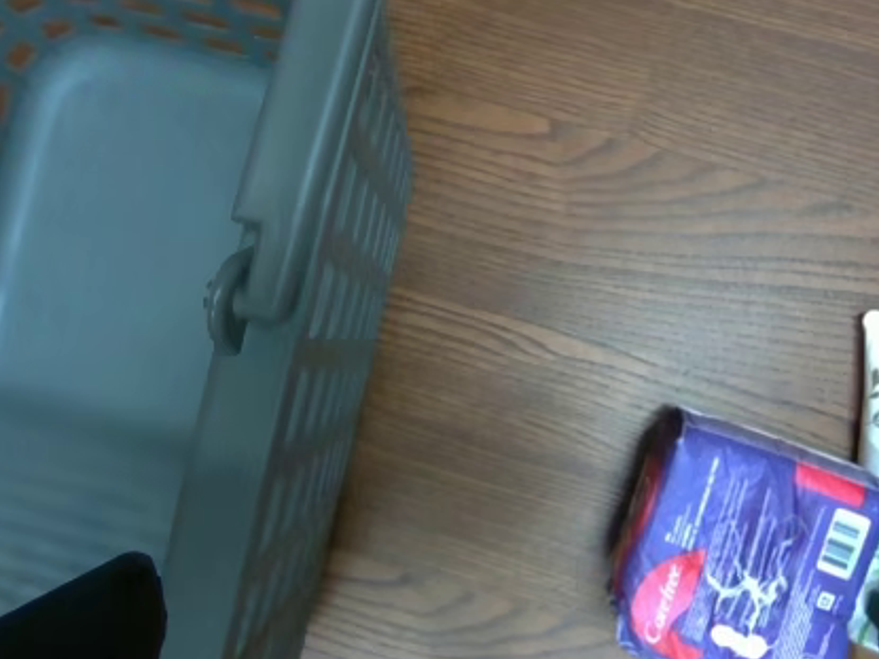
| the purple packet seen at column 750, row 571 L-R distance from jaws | right 12.1cm |
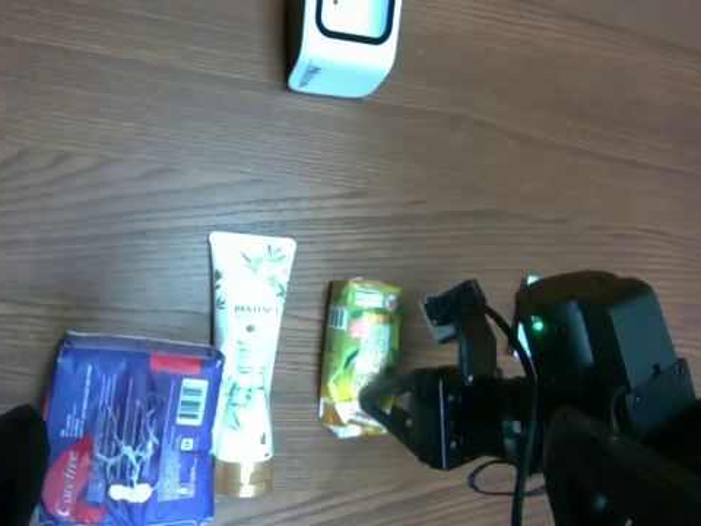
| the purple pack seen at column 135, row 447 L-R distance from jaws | left 10.7cm |
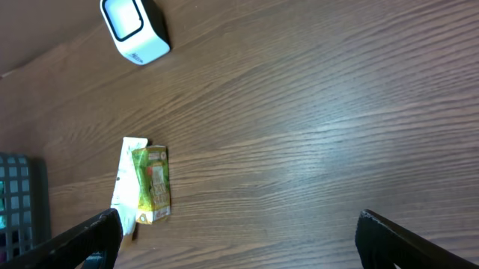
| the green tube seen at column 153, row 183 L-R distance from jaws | left 14.9cm |
